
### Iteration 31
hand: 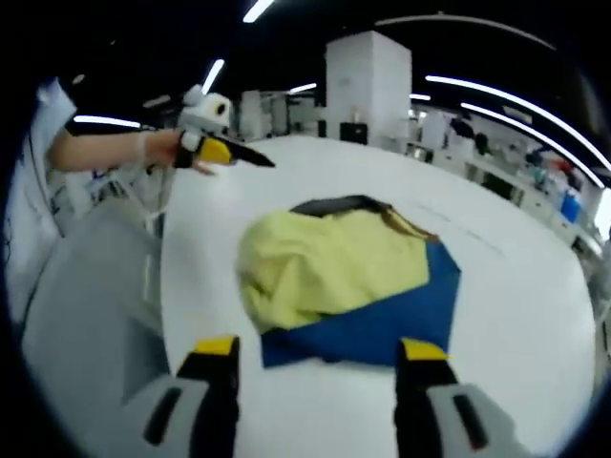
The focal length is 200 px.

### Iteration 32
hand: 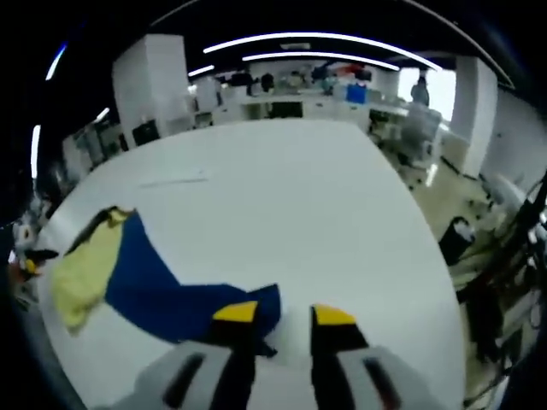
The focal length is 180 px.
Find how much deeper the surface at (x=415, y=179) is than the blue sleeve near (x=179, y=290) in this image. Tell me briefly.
Around 65.3 inches deeper.
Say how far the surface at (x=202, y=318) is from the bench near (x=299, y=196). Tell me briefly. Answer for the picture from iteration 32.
Roughly 9.5 inches.
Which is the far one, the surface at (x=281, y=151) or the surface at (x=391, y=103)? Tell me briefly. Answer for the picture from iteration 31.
It would be the surface at (x=391, y=103).
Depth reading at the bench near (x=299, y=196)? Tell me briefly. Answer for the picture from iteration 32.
Around 12.2 inches.
